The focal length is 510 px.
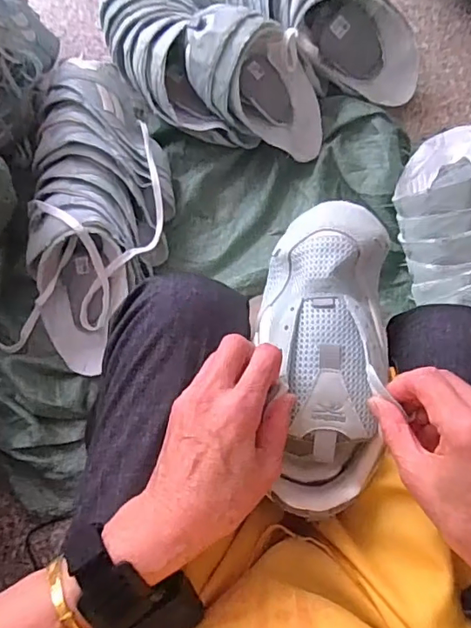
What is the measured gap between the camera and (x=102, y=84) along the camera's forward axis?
32.36 inches

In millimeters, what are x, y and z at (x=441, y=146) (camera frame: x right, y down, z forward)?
(355, -288, 870)

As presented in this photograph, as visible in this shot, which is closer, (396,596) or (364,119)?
(396,596)

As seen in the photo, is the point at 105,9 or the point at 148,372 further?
the point at 105,9

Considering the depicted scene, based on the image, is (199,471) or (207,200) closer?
(199,471)

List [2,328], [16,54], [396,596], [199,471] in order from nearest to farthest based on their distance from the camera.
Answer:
[199,471]
[396,596]
[16,54]
[2,328]

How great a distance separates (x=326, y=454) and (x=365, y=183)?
0.604 m

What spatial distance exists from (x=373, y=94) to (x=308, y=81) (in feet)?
0.405

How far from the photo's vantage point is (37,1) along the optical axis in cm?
104.6

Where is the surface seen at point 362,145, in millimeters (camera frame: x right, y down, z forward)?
(218, -288, 871)

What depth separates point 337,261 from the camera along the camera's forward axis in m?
0.398

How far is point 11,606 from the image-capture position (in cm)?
28.9

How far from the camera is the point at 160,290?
41.4cm

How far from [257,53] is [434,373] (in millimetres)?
730

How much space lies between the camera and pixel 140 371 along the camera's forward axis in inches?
15.39

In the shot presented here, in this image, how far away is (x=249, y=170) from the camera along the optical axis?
910 mm

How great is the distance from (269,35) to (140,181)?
1.078ft

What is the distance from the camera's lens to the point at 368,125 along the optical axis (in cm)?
87.6

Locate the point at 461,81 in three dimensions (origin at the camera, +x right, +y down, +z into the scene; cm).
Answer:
(43.1, -44.3, 96.3)

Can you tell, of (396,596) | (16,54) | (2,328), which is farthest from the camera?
(2,328)

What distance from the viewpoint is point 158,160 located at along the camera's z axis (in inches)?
33.95

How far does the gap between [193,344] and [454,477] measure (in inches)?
7.95

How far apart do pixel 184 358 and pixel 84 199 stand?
476 mm
